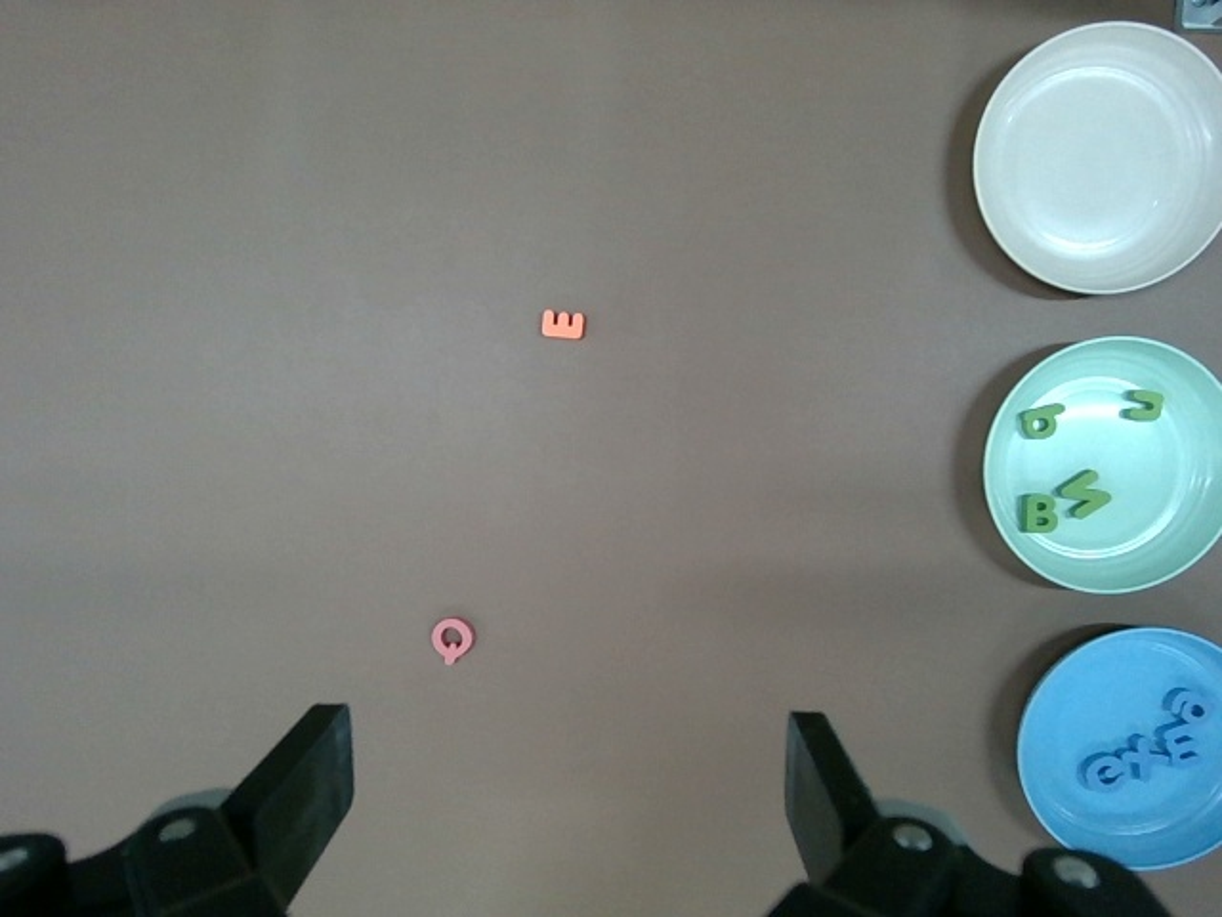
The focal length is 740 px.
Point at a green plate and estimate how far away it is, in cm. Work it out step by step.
Position in the image: (1104, 486)
Edge pixels: (1102, 339), (1102, 593)
Apparent size = 593 - 339 = 254 px
Physical size ≈ 19.7 cm
Depth = focal length · physical size / apparent size = 740 · 19.7 / 254 = 57.4 cm
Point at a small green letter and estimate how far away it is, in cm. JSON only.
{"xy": [1037, 421], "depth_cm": 57.7}
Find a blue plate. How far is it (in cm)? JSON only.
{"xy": [1121, 721], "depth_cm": 59.7}
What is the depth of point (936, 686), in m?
0.60
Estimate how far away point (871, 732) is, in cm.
60.8
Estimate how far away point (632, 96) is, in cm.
57.4
